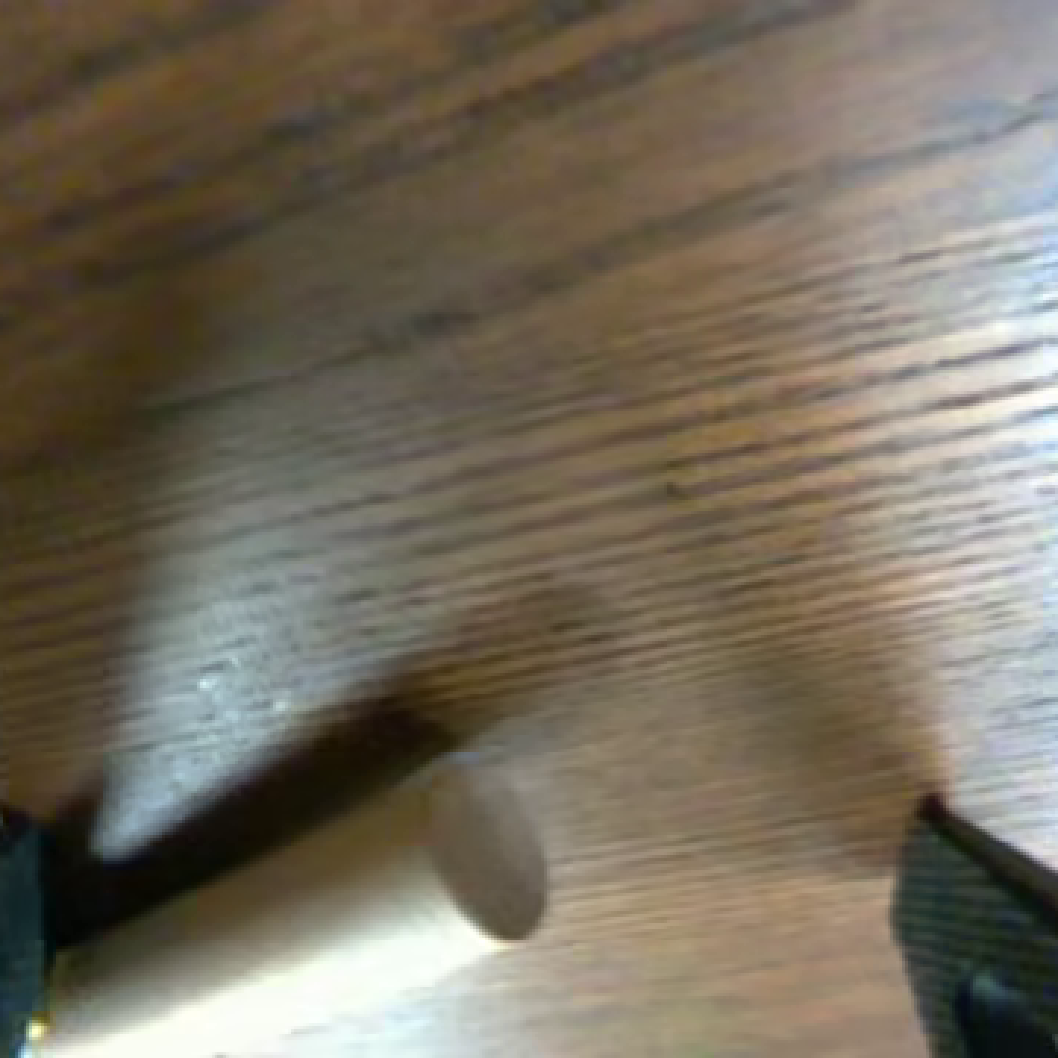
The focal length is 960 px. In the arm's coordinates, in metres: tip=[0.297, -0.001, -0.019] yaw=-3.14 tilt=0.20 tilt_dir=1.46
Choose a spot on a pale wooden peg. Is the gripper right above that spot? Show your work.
Pale wooden peg: at (310, 909)
Where the gripper would land: (473, 868)
Gap right in the picture: about -0.012 m
Gap up in the picture: about 0.015 m (as if seen from straight overhead; perspective puts the point's pixel below the landing spot)
Picture right, in the arm's axes = (cos(yaw), sin(yaw)) = (cos(-3.14), sin(-3.14)) = (-1.000, -0.002)
Picture up, in the arm's axes = (-sin(yaw), cos(yaw)) = (0.002, -1.000)
Move = gap right * picture right + gap up * picture up = -0.012 * (-1.000, -0.002) + 0.015 * (0.002, -1.000) = (0.012, -0.015) m
New position = tip + move = (0.297, -0.001) + (0.012, -0.015) = (0.309, -0.016) m
Distance to move = sqrt(0.012^2 + (-0.015)^2) = 0.019 m
Lined up (within 0.02 m)? 0.019 < 0.02, so yes
